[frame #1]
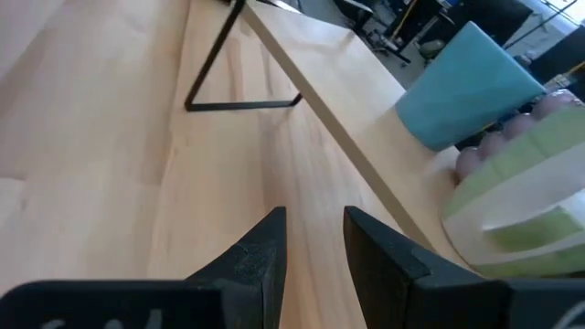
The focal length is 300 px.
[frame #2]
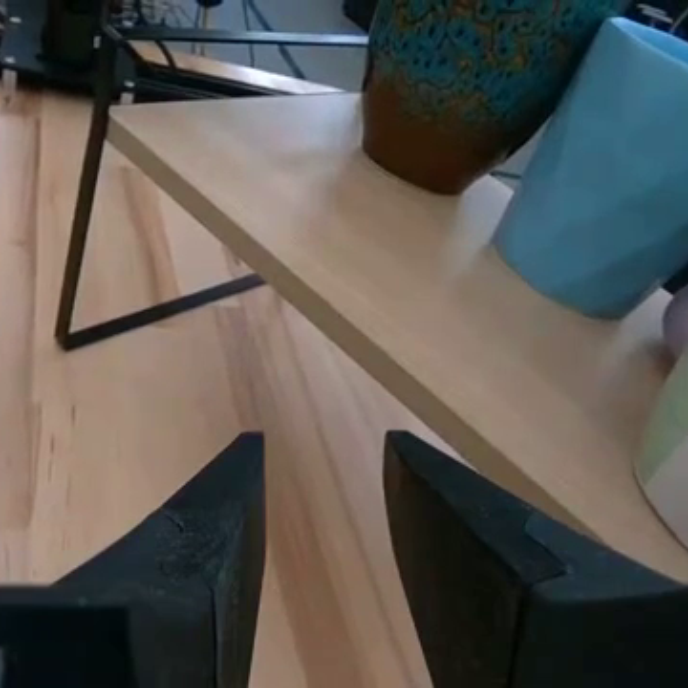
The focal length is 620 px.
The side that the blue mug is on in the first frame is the right.
